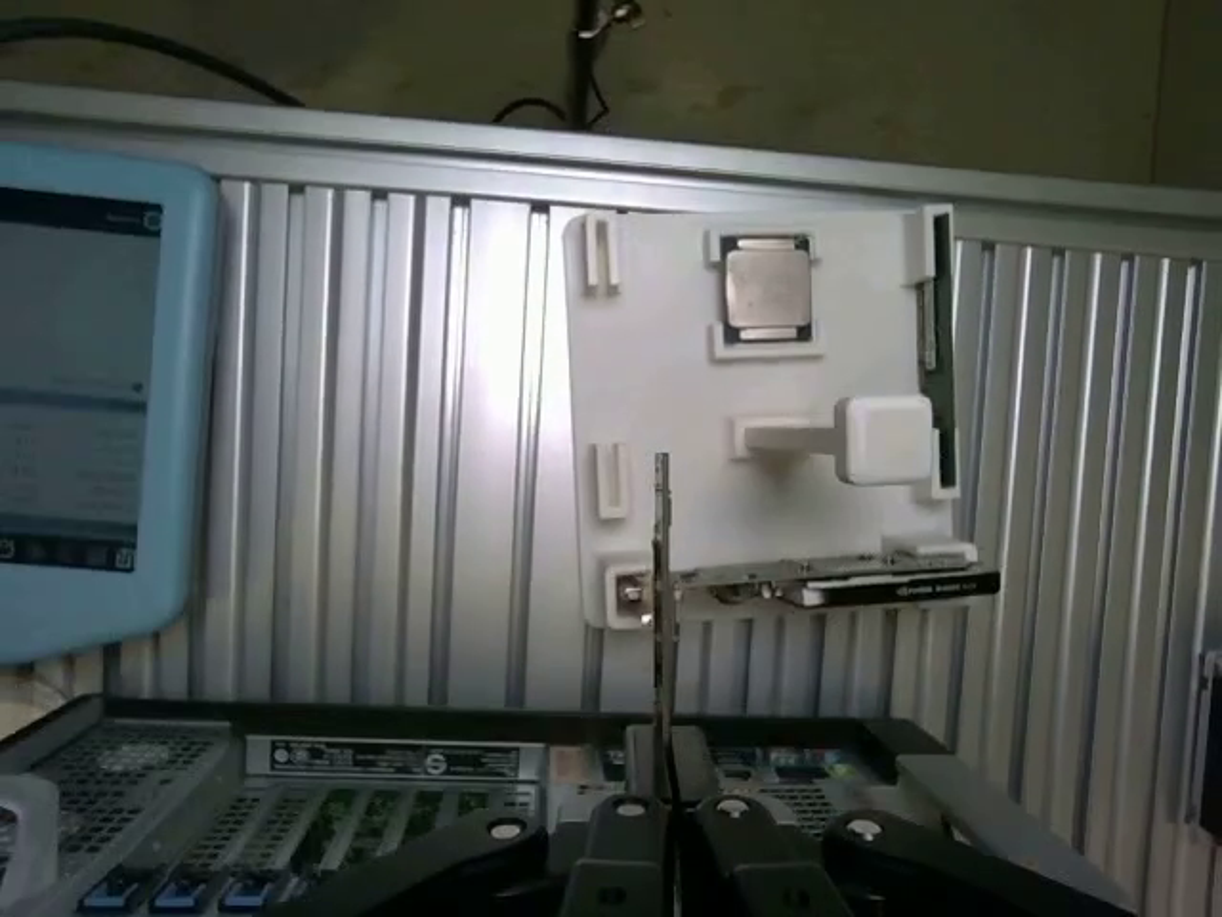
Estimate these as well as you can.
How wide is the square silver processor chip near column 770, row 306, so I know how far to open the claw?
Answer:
It measures about 42 millimeters.
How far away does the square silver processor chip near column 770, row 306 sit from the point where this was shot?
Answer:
Somewhere near 370 millimeters.
